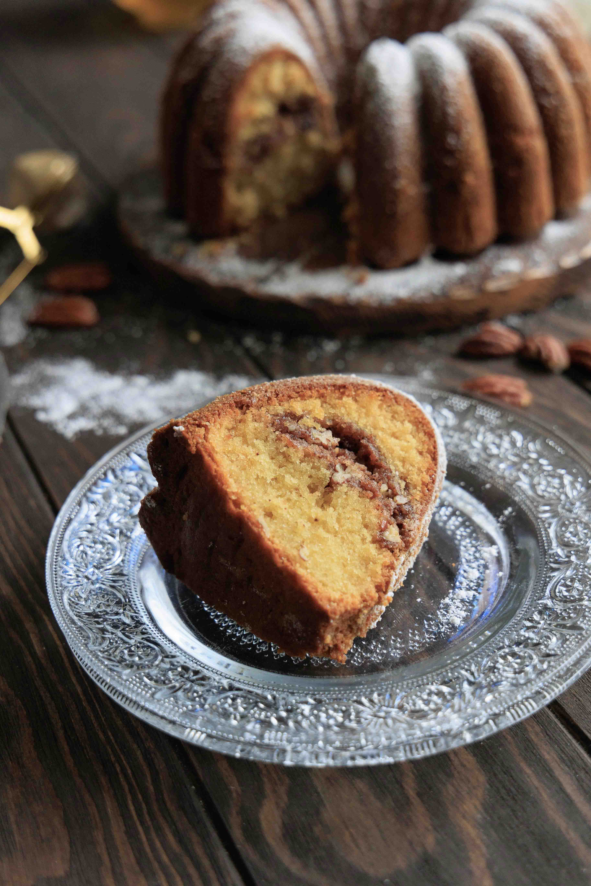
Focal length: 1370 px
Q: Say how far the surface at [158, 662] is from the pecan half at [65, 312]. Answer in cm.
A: 26.9
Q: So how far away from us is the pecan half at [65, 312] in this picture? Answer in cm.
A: 64.7
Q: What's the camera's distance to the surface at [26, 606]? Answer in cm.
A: 48.1
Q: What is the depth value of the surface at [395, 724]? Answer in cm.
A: 39.9
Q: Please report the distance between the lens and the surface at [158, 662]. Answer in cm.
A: 42.0
